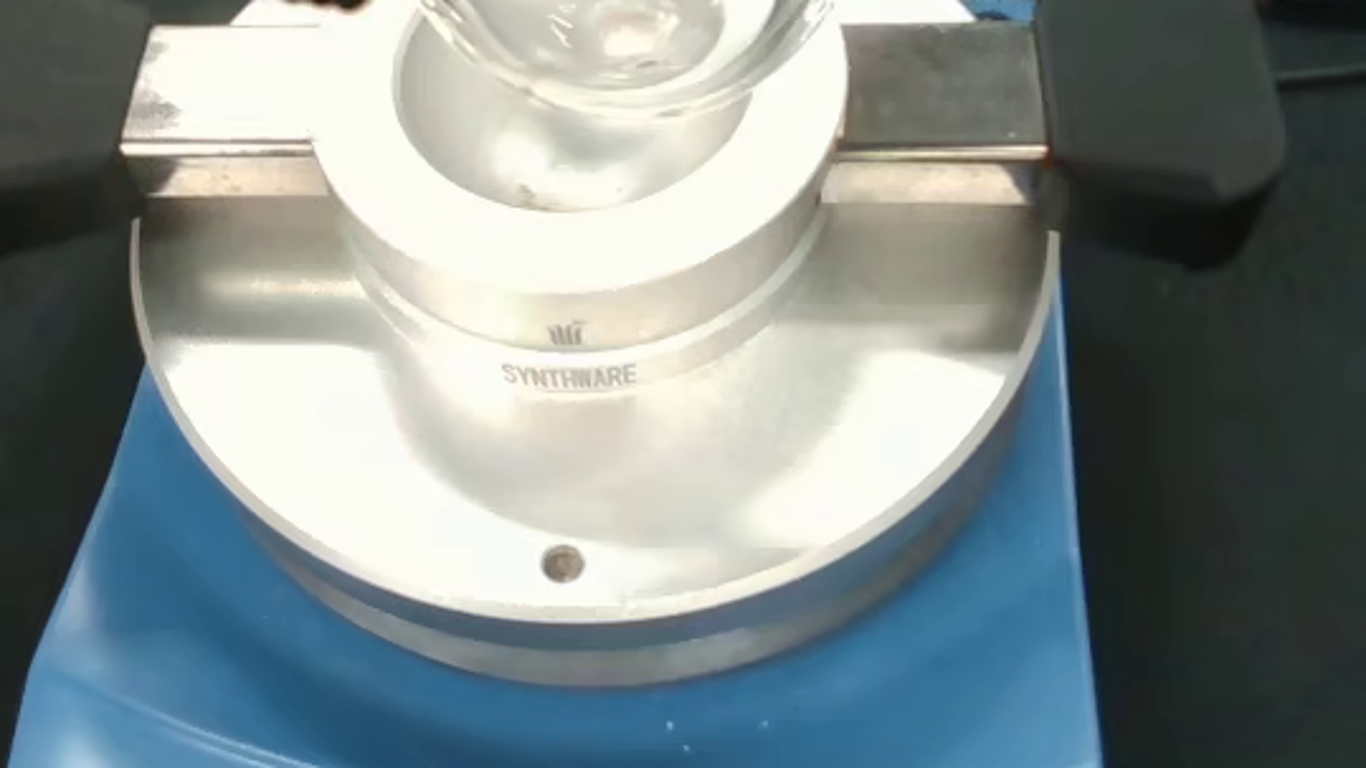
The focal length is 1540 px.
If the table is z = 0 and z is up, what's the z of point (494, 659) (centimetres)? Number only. 6.8
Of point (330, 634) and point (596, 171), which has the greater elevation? point (596, 171)
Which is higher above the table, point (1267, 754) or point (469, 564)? point (469, 564)
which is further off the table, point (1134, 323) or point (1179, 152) point (1179, 152)
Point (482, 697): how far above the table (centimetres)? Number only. 5.8
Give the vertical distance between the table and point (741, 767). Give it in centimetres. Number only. 5.8
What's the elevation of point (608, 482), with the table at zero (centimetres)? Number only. 8.9
